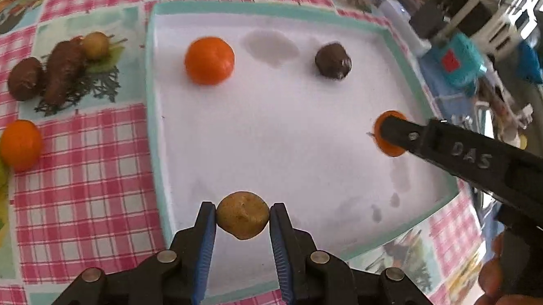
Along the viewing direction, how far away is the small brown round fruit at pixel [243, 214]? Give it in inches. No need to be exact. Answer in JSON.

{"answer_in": 4}

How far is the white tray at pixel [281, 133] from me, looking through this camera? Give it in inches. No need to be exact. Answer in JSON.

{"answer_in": 8}

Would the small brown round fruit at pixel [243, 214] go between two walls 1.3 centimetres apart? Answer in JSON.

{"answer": false}

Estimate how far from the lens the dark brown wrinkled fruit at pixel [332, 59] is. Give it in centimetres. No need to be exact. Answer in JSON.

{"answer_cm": 21}

